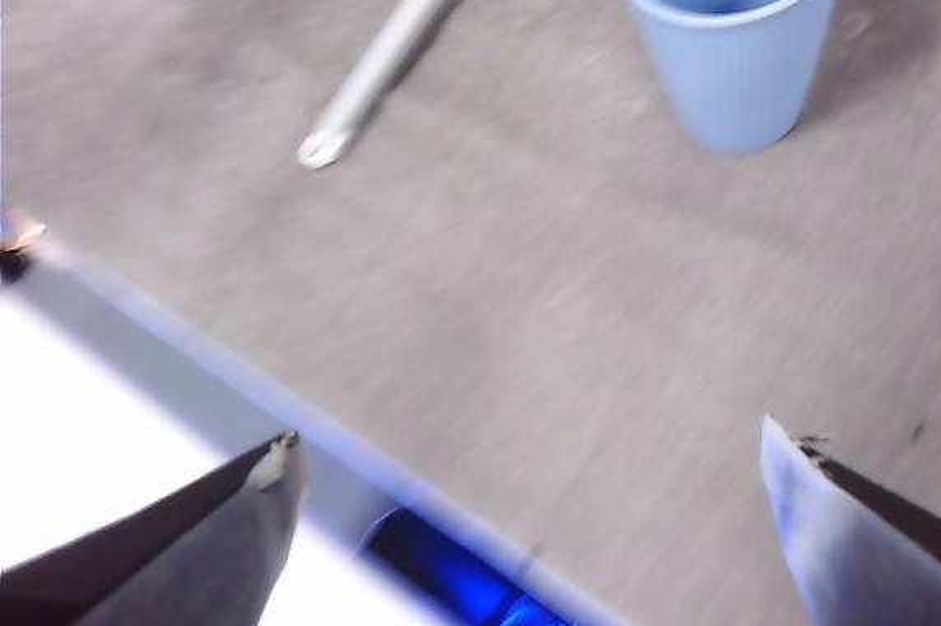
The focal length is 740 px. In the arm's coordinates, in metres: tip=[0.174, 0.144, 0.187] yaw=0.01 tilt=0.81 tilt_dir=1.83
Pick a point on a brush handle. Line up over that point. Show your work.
Brush handle: pixel (395, 43)
Where the gripper would land: (645, 551)
Gap right in the image ≈ -0.124 m
Gap up in the image ≈ 0.268 m
Image right, in the arm's axes = (cos(yaw), sin(yaw)) = (cos(0.01), sin(0.01)) = (1.000, 0.010)
Image up, in the arm's axes = (-sin(yaw), cos(yaw)) = (-0.010, 1.000)
Move = gap right × image right + gap up × image up = -0.124 × (1.000, 0.010) + 0.268 × (-0.010, 1.000) = (-0.127, 0.267) m
New position = tip + move = (0.174, 0.144) + (-0.127, 0.267) = (0.047, 0.411) m
Length of the move = √((-0.127)² + 0.267²) = 0.296 m
Lined up to begin with (within 0.02 m)? 0.296 ≥ 0.02, so no
